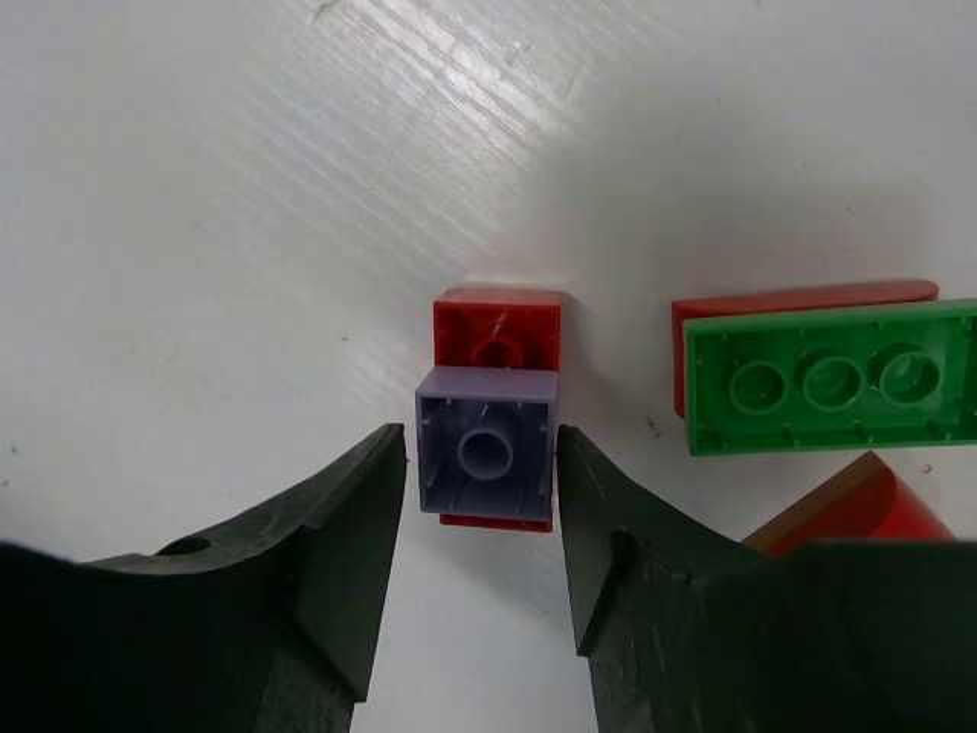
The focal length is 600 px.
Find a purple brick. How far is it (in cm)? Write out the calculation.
Position in the image: (486, 420)
Endpoints: (481, 516), (488, 368)
Size in pixels = √((488 − 481)² + (516 − 368)²) = 148 px
Real size ≈ 3.5 cm
Distance from the camera = focal length × real size / size in pixels = 600 × 3.5 / 148 = 14.2 cm
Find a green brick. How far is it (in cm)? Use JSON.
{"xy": [877, 374], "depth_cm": 13.2}
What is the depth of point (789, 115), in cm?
14.5
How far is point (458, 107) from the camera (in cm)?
15.4
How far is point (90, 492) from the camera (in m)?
0.207
